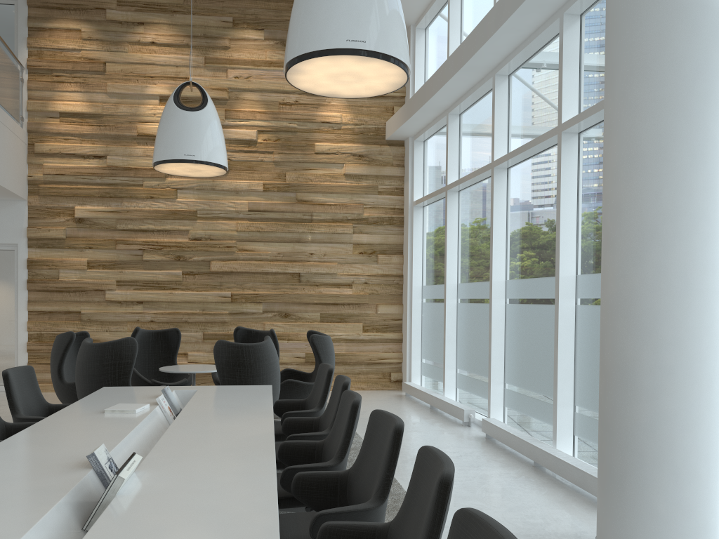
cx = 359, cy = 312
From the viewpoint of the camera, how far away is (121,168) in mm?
10131

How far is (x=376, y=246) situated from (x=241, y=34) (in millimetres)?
4166

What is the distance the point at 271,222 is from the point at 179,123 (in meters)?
3.45

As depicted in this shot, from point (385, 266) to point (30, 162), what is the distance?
598cm

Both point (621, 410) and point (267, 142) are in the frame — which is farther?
point (267, 142)

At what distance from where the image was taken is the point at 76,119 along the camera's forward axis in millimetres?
10074

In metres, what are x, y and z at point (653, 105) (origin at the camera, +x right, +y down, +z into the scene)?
(1.59, -1.12, 3.37)

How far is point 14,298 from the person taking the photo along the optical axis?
33.3 ft

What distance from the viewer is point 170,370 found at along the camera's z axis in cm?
727

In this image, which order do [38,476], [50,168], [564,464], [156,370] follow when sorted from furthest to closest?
1. [50,168]
2. [156,370]
3. [564,464]
4. [38,476]

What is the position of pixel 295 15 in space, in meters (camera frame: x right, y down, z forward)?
(-0.42, -1.96, 4.10)

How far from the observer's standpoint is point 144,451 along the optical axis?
3771 millimetres

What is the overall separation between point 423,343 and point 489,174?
3512 millimetres

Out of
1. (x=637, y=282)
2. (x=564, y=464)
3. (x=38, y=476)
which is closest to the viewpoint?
(x=38, y=476)

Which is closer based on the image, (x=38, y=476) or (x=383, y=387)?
(x=38, y=476)

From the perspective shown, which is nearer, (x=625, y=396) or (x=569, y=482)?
(x=625, y=396)

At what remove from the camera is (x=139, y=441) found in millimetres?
3781

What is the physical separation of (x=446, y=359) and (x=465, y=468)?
3.29 meters

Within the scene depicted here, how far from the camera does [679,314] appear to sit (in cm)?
333

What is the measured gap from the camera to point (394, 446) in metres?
2.87

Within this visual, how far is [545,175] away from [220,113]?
6.03m

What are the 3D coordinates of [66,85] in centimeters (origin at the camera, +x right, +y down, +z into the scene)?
(-472, -367, 1003)

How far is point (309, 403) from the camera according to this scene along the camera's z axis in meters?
5.63
